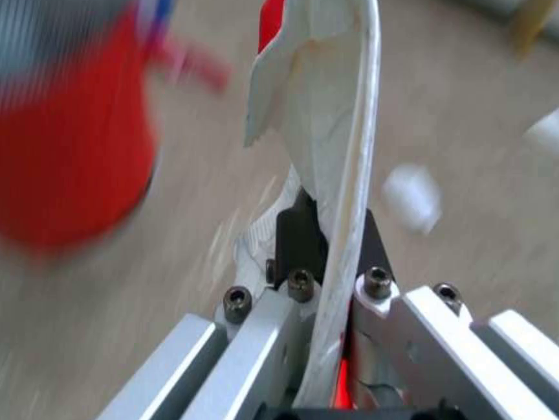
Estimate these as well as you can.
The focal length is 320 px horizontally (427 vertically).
[request] Out of the point at (18, 403) and the point at (46, 308), which one is the farther away?
[reply] point at (46, 308)
[request] Work out which of the point at (541, 295) and the point at (134, 340) is closer to the camera.
[reply] point at (134, 340)
[request] The point at (435, 190) — depth? (in inches) A rough figure will do. Number only.
[reply] 29
[request] Where along the depth axis is the point at (244, 155), counting from the camera? (in inches) A rough figure will do. Number only.
[reply] 27
[request] distance camera the point at (105, 266)
(in inches) A rough figure will do. Number only.
[reply] 18
[request] Give the 3D distance separating the point at (105, 266) and the point at (18, 403). (in inches) A rough figure will do. Number only.
[reply] 6
[request] Can you estimate how far the point at (541, 295) is from the point at (134, 340)? (in inches) A rough figure will do. Number only.
[reply] 28
